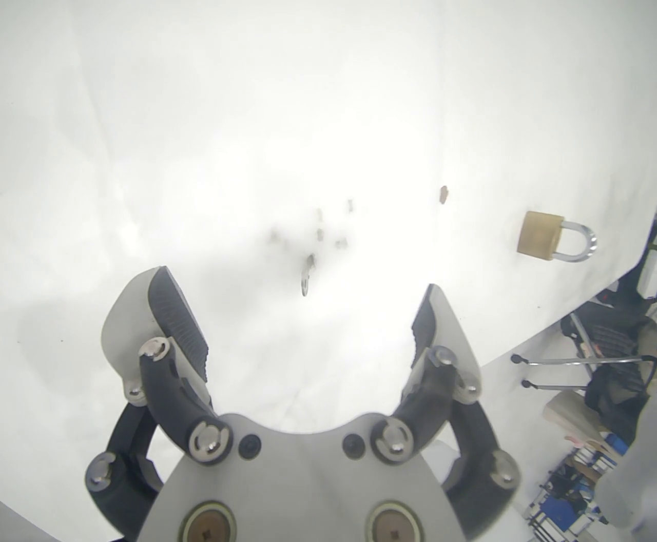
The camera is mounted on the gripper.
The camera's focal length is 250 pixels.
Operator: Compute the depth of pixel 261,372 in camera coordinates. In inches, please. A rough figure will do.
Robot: 8 in.
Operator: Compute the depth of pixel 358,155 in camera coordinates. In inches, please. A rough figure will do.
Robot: 6 in.
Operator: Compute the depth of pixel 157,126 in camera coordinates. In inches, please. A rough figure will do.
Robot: 5 in.
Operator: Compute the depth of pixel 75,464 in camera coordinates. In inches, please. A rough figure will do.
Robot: 6 in.
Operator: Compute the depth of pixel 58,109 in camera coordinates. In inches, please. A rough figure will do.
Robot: 4 in.
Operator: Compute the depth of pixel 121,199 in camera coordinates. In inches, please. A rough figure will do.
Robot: 5 in.
